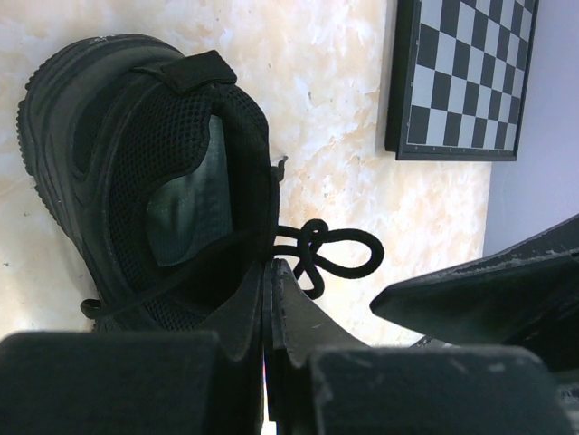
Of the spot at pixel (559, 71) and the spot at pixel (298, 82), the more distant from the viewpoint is the spot at pixel (559, 71).
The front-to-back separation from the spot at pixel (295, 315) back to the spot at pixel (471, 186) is 18 inches.
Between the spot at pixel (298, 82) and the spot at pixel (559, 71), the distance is 18 inches.
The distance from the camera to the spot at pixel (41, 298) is 8 inches.
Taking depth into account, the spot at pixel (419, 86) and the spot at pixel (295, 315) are 13 inches apart.
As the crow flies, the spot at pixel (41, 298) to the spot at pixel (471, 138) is 18 inches.
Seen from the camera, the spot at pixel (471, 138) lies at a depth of 18 inches.
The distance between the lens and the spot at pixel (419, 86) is 15 inches.
